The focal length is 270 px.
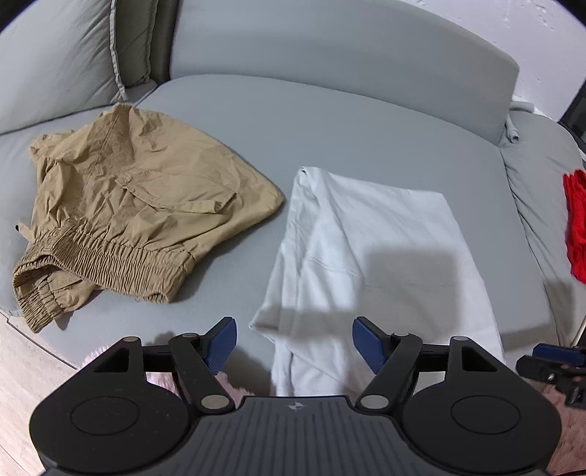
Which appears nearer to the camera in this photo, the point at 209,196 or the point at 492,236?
the point at 209,196

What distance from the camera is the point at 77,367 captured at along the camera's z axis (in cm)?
17.3

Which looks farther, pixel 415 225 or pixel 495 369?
pixel 415 225

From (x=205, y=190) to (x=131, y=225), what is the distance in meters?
0.085

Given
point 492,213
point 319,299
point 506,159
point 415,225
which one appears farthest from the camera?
point 506,159

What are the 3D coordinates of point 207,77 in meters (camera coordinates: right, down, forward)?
(-0.213, -0.413, 0.521)

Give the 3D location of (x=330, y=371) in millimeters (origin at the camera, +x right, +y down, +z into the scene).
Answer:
(25, 88, 195)

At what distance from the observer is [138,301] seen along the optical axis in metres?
0.215

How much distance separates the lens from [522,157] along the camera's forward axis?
0.451 metres

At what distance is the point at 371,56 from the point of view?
481 millimetres

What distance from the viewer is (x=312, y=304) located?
22.5cm

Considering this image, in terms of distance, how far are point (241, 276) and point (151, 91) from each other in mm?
580

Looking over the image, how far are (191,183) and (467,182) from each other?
42.1cm

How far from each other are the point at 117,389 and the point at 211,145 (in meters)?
0.311

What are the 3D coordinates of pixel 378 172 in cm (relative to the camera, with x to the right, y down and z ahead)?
(11.3, -11.6, 36.7)

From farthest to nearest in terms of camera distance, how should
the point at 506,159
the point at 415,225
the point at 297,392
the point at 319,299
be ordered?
1. the point at 506,159
2. the point at 415,225
3. the point at 319,299
4. the point at 297,392

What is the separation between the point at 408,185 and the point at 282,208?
0.626ft

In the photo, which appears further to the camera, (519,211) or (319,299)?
(519,211)

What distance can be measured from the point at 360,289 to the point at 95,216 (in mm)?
274

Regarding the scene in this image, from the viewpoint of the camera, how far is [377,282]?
0.247 meters

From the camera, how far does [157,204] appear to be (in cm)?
25.6

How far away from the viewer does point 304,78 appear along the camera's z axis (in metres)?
0.537

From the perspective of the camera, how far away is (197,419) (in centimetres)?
5.3
